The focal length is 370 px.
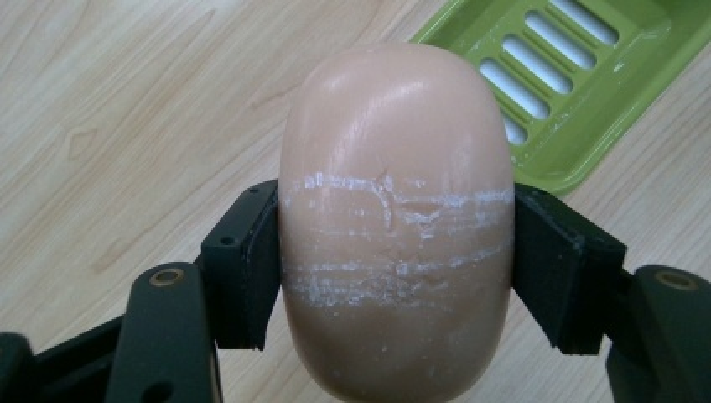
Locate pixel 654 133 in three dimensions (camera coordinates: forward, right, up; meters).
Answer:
(0.181, 0.150, 0.034)

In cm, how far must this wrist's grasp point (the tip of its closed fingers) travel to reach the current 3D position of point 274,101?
11.5

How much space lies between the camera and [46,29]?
0.684 ft

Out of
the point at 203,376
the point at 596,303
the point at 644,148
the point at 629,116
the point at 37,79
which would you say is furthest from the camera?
the point at 37,79

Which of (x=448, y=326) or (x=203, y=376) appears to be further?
(x=448, y=326)

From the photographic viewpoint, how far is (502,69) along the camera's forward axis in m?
0.185

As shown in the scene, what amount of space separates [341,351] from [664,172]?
0.627 feet

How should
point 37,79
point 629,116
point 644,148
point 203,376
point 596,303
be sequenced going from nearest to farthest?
1. point 203,376
2. point 596,303
3. point 629,116
4. point 644,148
5. point 37,79

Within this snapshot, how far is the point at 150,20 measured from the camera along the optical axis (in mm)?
206

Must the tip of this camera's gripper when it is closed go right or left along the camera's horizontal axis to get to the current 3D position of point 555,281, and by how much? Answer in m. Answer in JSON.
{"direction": "right", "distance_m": 0.031}

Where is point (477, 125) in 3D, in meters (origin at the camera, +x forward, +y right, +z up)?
(0.078, 0.026, 0.016)

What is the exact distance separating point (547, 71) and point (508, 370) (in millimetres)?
148

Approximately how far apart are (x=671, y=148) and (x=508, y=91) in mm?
85

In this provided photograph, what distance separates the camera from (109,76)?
0.203 meters

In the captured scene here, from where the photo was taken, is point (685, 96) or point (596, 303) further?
point (685, 96)

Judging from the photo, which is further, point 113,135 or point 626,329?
point 113,135

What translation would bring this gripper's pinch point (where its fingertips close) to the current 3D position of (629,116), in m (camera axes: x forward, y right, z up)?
(0.036, 0.104, 0.043)

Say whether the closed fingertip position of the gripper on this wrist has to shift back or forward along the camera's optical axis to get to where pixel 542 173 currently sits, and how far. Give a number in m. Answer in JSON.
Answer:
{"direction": "forward", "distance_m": 0.052}

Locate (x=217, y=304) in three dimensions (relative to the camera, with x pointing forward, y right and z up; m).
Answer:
(0.071, -0.027, -0.020)

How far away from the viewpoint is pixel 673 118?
181 mm

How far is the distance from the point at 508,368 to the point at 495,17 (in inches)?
6.88

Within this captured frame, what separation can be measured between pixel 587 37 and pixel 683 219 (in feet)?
0.329

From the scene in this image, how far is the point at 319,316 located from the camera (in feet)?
0.259

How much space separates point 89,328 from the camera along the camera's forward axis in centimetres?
18.3

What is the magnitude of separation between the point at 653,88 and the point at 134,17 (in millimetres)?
263

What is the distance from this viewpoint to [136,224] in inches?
7.47

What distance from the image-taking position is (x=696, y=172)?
17.8 centimetres
